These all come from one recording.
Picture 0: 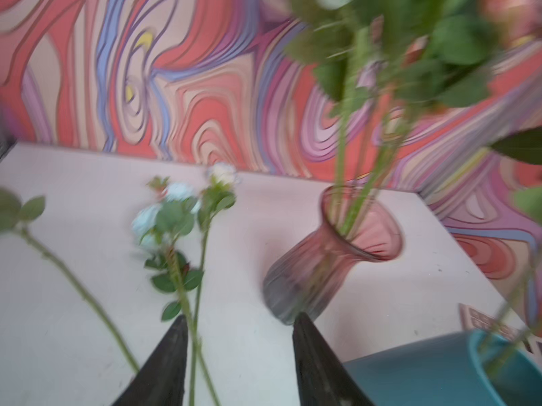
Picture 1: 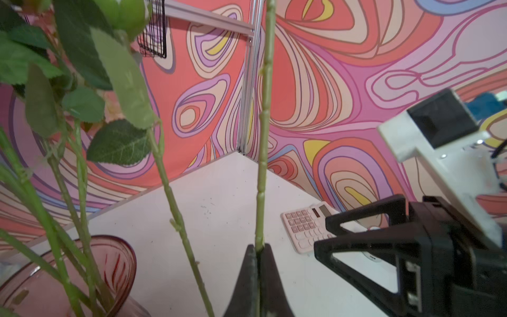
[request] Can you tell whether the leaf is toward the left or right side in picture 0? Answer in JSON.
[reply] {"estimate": "left"}
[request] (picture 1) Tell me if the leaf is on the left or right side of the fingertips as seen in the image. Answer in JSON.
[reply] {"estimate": "left"}
